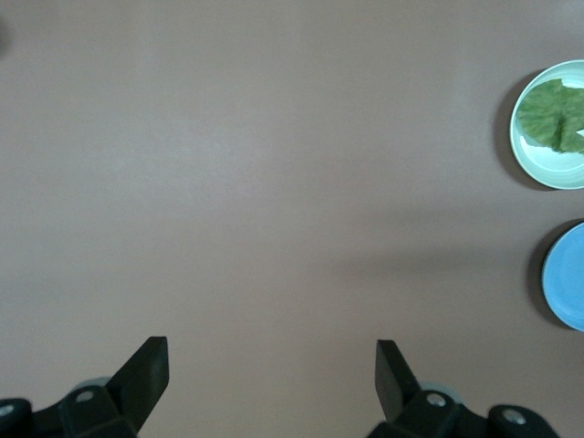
| depth reading for the blue plate at (566,274) | 58.9cm |
| camera range to the surface at (508,137) | 57.8cm |
| estimated depth of the mint green plate at (525,160) | 57.0cm |
| depth offset the surface at (411,323) relative to the surface at (29,415) | 51.6cm |
| measured depth of the surface at (363,150) | 58.5cm |
| the surface at (1,274) distance from lens | 62.0cm |
| the surface at (67,16) depth | 57.2cm |
